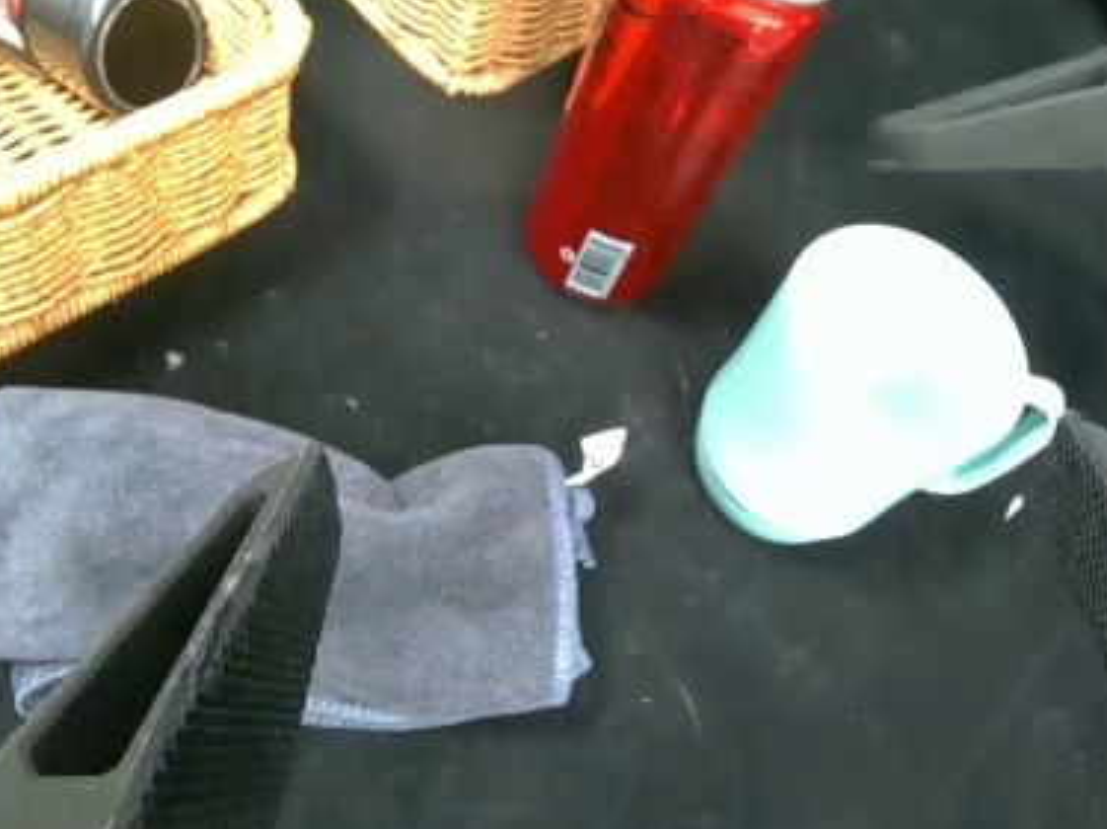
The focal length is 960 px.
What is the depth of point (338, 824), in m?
0.27
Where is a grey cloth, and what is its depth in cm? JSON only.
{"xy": [102, 472], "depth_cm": 23.7}
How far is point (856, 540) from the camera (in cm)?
35.6
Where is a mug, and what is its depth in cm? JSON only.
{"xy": [877, 401], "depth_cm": 27.7}
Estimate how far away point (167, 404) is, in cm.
26.4
